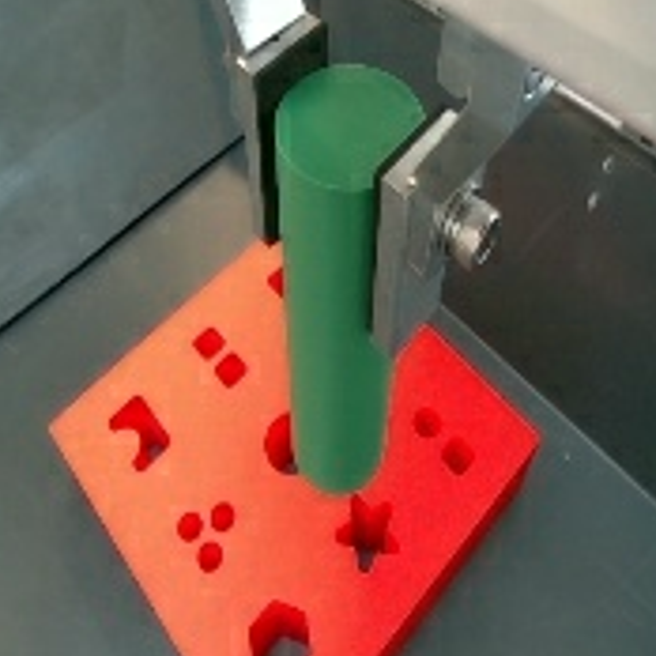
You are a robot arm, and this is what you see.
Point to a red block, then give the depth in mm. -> column 164, row 469, 362 mm
